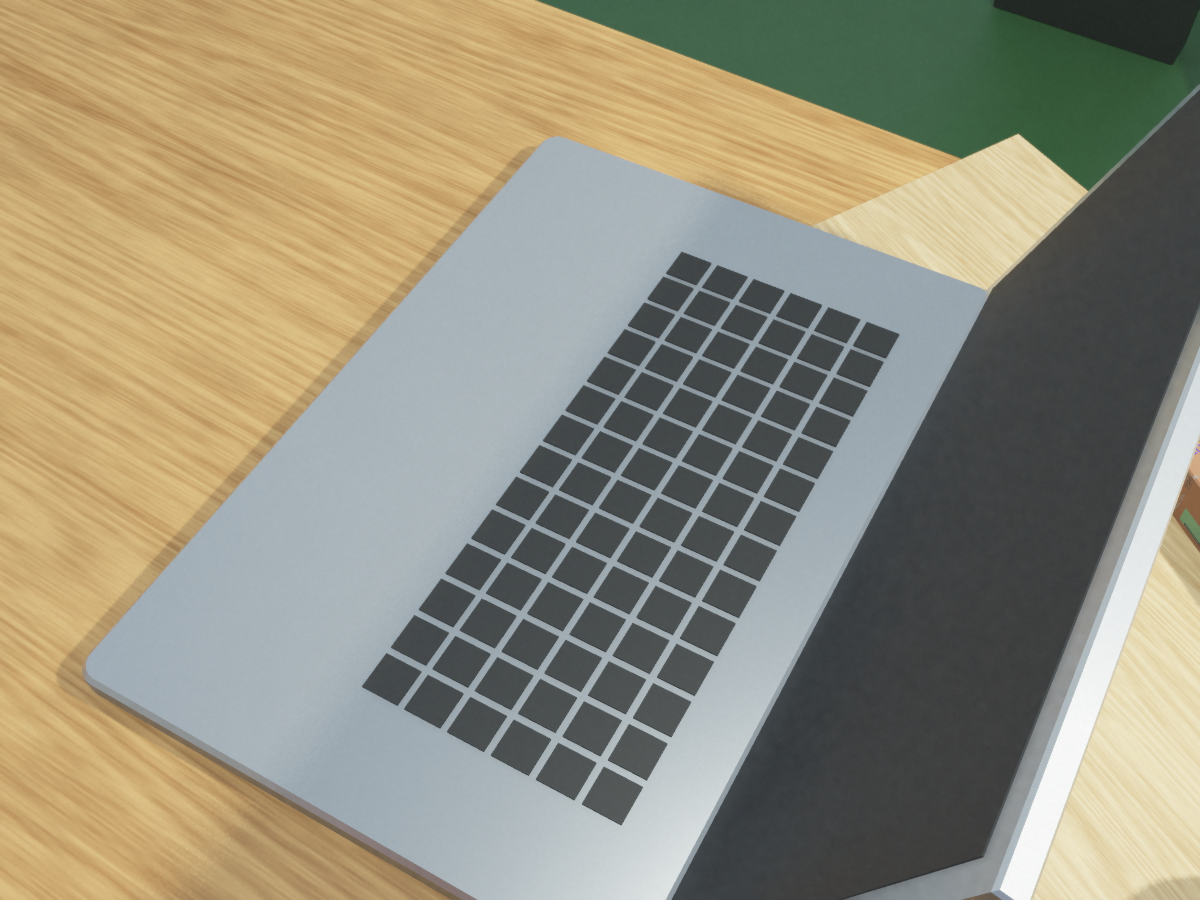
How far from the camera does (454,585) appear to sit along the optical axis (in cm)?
52.3

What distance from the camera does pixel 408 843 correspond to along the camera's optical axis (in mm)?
461

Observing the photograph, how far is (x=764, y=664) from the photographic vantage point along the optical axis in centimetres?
50.2

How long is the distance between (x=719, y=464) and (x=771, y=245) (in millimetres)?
136

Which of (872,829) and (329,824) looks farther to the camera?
(329,824)

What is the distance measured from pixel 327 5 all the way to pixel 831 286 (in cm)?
36.7

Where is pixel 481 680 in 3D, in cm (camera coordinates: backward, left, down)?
(-49.8, 4.5, 8.7)

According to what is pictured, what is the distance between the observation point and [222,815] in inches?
19.02

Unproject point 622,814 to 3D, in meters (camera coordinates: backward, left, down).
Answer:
(-0.466, -0.008, 0.128)

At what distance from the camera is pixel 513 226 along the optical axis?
648 millimetres

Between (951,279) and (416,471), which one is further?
(951,279)

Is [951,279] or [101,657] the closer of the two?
[101,657]

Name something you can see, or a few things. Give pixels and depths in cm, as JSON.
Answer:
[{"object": "laptop", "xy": [700, 548], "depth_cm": 53.2}]

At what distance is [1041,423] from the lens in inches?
15.82

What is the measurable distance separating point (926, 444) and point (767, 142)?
0.245 meters

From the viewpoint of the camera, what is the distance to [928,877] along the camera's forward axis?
0.894 ft

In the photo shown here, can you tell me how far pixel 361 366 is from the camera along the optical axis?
0.594m

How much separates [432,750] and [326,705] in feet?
0.147
